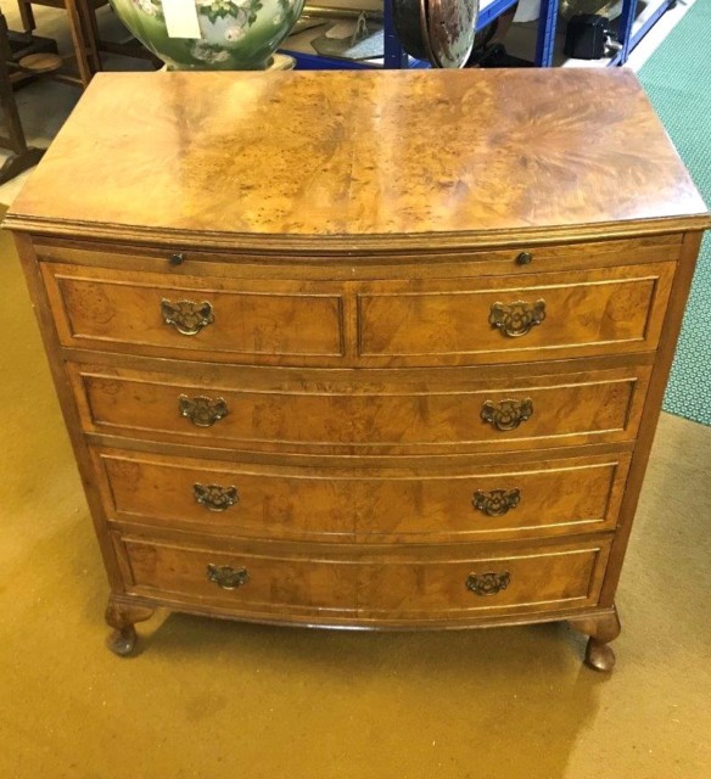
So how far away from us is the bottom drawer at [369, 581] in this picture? around 1.91 meters
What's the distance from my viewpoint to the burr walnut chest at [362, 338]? around 1.64 meters
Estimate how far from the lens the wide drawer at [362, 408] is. around 1.71 meters
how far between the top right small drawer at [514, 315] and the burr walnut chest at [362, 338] around 0.18 meters
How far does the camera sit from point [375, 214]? around 1.58 meters
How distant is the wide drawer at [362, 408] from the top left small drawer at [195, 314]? around 0.24 meters
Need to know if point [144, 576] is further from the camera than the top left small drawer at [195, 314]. yes
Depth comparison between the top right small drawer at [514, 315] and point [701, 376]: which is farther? point [701, 376]
